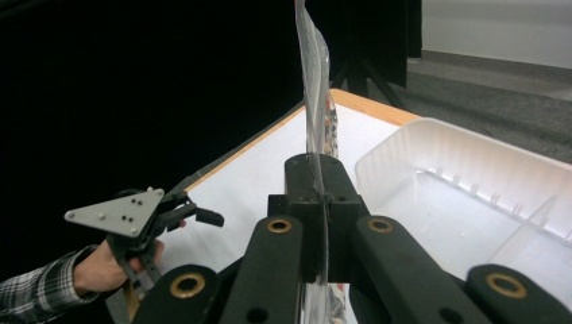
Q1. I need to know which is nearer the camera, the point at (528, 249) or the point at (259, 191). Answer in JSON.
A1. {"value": "point at (528, 249)"}

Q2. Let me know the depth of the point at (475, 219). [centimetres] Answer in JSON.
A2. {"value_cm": 36.4}

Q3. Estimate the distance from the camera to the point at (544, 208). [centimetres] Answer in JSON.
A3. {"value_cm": 30.2}

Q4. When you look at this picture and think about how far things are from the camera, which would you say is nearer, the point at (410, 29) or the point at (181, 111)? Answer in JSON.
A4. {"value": "point at (181, 111)"}

